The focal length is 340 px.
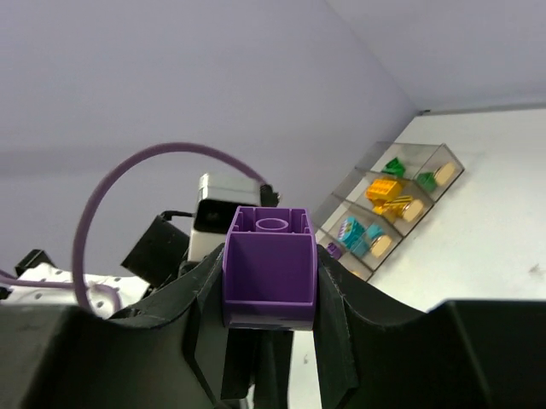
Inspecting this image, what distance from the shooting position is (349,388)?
67 millimetres

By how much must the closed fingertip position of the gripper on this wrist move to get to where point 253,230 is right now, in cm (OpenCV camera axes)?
(-0.7, -0.9, 0.2)

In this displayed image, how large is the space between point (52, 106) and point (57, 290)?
0.47 m

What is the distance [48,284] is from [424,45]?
2.452 feet

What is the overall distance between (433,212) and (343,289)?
533 millimetres

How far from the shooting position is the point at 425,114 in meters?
0.83

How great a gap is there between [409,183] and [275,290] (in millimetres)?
502

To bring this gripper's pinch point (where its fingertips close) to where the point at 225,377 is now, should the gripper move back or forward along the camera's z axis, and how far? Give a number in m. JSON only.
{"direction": "forward", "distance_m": 0.084}

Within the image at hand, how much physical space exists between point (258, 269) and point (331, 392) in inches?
1.76

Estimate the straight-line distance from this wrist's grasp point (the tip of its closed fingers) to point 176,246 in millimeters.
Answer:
171

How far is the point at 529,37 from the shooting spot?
19.06 inches

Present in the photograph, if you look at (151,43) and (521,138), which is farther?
(151,43)

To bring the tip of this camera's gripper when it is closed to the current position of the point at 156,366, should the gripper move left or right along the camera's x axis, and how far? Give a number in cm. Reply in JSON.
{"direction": "left", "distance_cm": 2.0}

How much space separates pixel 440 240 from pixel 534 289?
0.15 meters

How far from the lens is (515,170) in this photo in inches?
19.11

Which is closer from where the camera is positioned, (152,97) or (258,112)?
(152,97)

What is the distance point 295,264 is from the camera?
11.8 cm

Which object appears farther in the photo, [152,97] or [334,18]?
[334,18]

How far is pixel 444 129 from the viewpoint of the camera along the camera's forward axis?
0.70 meters

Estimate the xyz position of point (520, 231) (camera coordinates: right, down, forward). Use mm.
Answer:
(316, 36, 418)

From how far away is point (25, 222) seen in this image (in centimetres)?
71.8

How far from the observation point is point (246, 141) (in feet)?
2.58

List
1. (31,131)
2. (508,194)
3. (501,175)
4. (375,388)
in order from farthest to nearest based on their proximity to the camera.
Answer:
(31,131), (501,175), (508,194), (375,388)

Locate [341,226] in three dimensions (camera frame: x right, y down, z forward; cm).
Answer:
(14.6, 4.7, 68.7)

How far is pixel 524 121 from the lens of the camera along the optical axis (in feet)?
1.76

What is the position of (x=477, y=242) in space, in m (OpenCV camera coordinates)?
(0.284, 0.054, 0.456)

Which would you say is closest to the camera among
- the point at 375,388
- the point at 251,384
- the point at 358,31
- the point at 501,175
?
the point at 375,388
